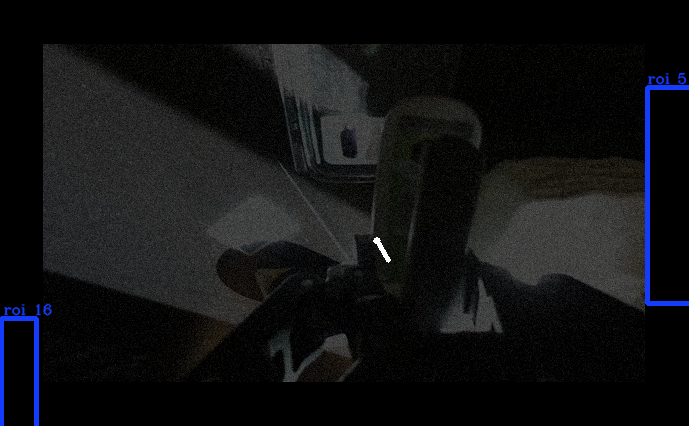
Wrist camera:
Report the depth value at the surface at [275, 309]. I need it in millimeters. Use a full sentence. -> Judging by eye, the surface at [275, 309] is 104 mm from the camera.
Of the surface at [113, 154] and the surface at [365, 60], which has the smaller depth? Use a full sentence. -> Between the surface at [113, 154] and the surface at [365, 60], the lens is nearest to the surface at [365, 60].
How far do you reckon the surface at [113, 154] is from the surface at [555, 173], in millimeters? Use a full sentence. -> The vector from the surface at [113, 154] to the surface at [555, 173] has a length of 387 mm.
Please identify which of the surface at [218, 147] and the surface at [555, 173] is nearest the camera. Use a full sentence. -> From the camera's viewpoint, the closer of the surface at [218, 147] and the surface at [555, 173] is the surface at [555, 173].
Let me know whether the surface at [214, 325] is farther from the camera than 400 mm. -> Yes.
